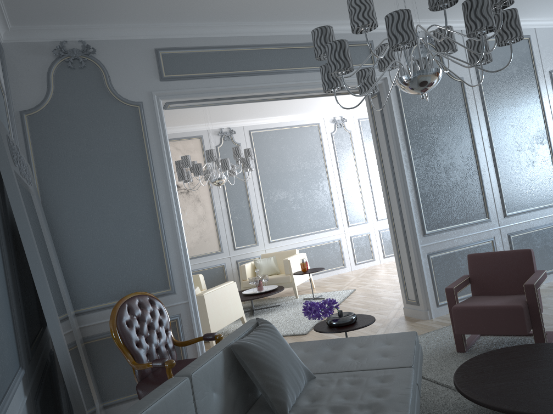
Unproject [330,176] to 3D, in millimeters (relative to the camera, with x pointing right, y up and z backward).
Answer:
(916, 524, -8277)

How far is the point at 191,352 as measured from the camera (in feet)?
11.8

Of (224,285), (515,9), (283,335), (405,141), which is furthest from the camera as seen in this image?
(224,285)

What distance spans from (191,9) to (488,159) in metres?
3.17

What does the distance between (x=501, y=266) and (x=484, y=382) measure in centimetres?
145

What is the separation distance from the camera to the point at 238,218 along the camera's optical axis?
7.62m

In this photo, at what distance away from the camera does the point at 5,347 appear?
1661mm

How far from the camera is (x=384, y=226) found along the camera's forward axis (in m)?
8.60

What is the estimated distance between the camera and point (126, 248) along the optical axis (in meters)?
3.49

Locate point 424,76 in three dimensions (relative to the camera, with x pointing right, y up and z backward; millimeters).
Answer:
(720, 635, -2355)

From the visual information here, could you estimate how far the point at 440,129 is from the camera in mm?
4619

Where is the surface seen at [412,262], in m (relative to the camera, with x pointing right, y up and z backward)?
(1.24, -0.51, -4.46)

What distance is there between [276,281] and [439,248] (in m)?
2.72

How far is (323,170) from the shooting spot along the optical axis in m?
8.24

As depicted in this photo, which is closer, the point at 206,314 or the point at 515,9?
the point at 515,9

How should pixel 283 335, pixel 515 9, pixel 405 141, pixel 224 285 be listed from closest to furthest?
pixel 515 9 → pixel 405 141 → pixel 283 335 → pixel 224 285

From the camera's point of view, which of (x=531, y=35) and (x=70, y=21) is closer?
(x=70, y=21)

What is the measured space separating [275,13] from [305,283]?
16.2 feet

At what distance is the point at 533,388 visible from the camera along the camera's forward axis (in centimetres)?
212

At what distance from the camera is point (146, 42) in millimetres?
3661

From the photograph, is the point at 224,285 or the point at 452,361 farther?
the point at 224,285

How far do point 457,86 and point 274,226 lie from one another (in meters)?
3.88

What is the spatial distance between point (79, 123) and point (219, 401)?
2352 mm
